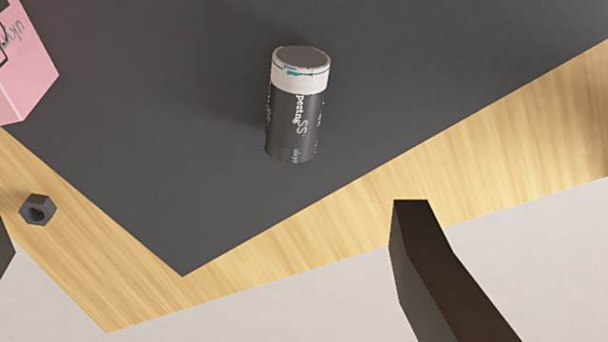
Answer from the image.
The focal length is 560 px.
[request] What forward distance along the tool axis separates the fingertips from the nut?
[reply] approx. 146 millimeters
[request] am I lined up on the spot at column 189, row 171 to within 46 millimeters
[reply] no
[request] Please report the distance between the lens and the battery.
[reply] approx. 249 millimeters
[request] I'm aiming for the battery: left or right from here?
[reply] right
[request] Approach-axis distance from fingertips to the spot at column 133, row 180, please.
[reply] approx. 149 millimeters
